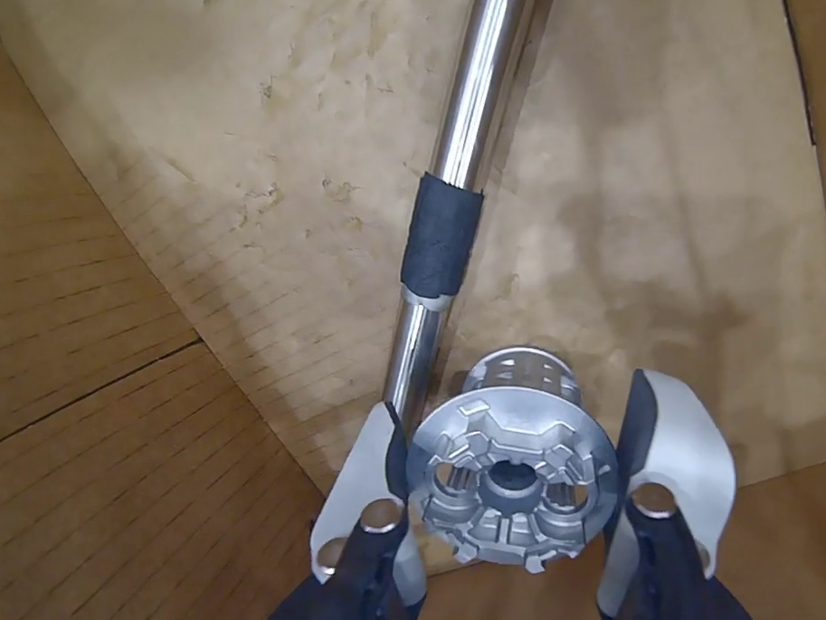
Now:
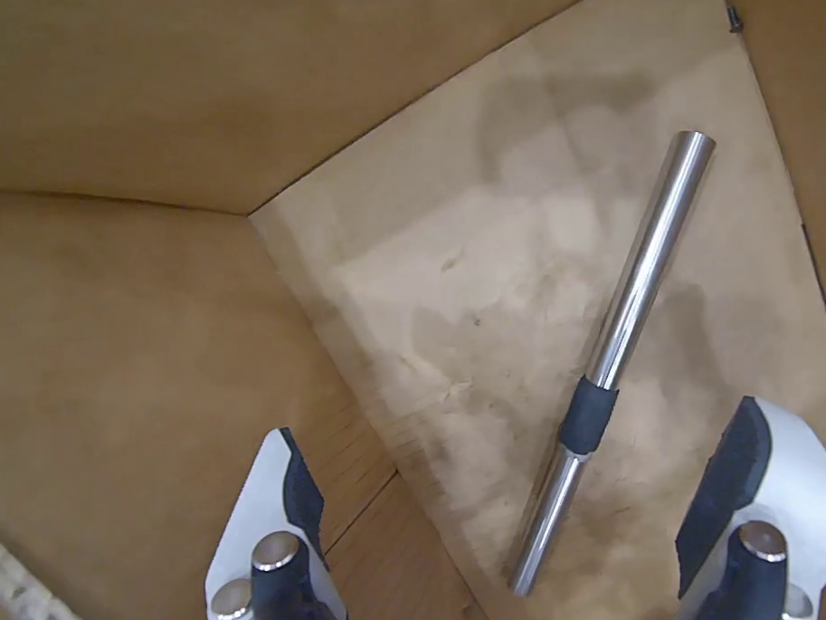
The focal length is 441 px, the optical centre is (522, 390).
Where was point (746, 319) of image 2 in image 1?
[678, 82]
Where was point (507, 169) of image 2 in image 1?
out of view
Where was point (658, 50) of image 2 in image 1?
out of view
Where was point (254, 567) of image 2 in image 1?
on the gripper
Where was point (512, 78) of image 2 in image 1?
out of view
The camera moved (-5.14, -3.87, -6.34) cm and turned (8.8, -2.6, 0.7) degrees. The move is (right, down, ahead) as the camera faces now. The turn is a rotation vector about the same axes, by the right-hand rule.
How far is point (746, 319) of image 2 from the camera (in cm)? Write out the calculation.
Same point in image 1: (678, 82)
Lens distortion: too large to triangulate
Estimated depth ≈ 19.3 cm
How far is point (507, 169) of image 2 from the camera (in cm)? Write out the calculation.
Same point in image 1: out of view, so can't triangulate
Estimated depth ≈ 18.5 cm
